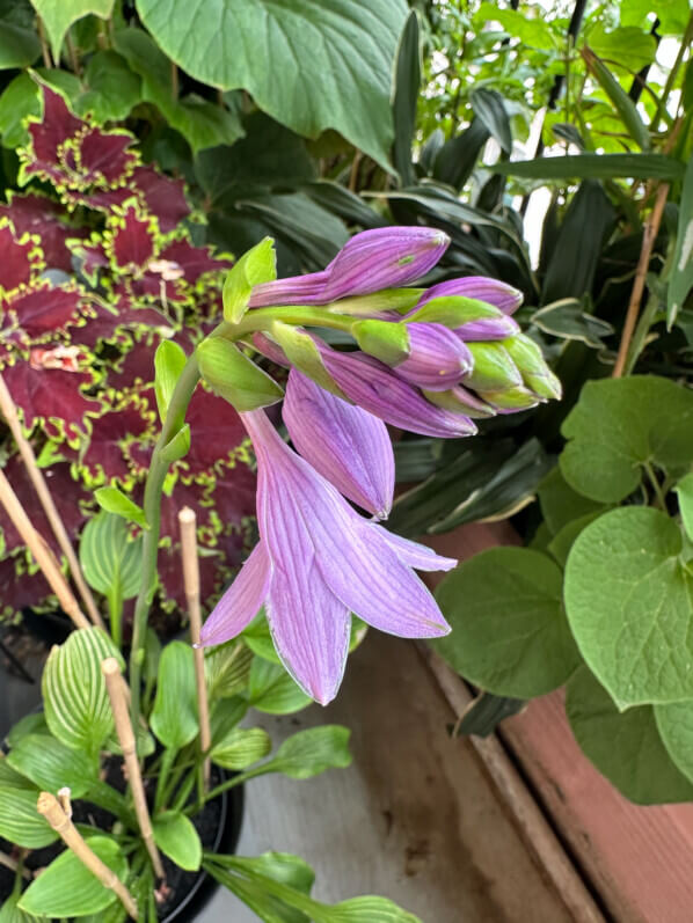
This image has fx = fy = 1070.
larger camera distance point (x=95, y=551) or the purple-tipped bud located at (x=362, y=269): point (x=95, y=551)
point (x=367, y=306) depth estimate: 19.0 centimetres
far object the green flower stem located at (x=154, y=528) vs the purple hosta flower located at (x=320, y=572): the green flower stem
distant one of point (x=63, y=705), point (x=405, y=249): point (x=63, y=705)
